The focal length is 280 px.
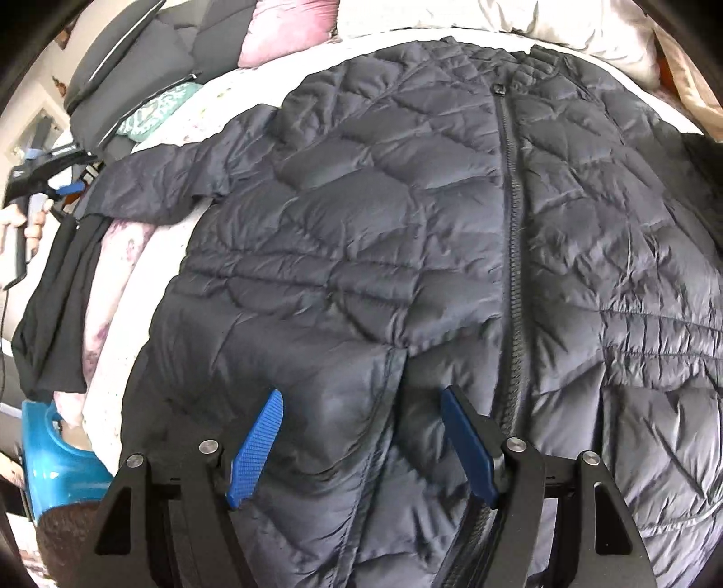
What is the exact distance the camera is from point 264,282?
0.558 ft

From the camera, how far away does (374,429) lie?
0.394 feet

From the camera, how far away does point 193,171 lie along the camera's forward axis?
0.778ft

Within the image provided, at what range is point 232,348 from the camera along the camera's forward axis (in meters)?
0.146

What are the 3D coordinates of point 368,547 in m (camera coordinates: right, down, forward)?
(0.001, 0.111, 0.101)

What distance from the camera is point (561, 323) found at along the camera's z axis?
118 millimetres

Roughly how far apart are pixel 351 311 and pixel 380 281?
2.3cm

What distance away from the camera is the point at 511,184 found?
16.0 cm

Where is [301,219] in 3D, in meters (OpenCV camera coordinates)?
(-0.046, -0.067, 0.182)

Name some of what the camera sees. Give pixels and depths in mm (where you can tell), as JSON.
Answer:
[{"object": "dark quilted puffer jacket", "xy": [407, 217], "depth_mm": 166}, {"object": "black garment", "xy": [50, 308]}]

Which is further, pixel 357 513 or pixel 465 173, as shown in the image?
pixel 465 173

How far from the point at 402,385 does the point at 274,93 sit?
1.752ft

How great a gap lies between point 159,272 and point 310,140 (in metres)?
0.204

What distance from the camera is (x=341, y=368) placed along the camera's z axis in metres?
0.128

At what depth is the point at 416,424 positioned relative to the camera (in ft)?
0.384

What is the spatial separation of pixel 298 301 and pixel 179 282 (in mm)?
122

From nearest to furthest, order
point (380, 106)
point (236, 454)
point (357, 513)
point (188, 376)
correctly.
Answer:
point (236, 454), point (357, 513), point (188, 376), point (380, 106)

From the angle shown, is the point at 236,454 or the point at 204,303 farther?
the point at 204,303
